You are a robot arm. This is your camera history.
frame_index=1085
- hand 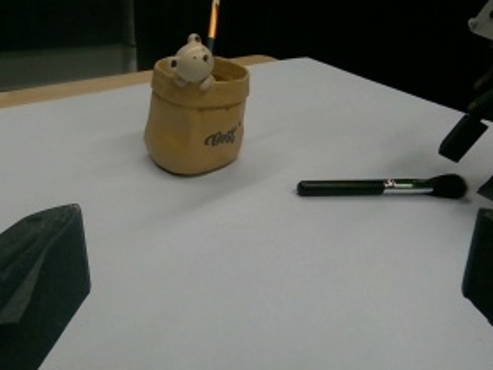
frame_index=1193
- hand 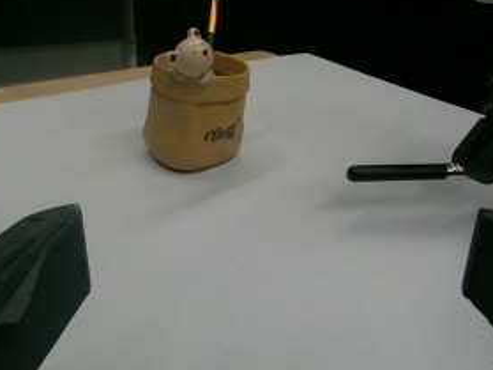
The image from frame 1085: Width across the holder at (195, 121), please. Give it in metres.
0.076
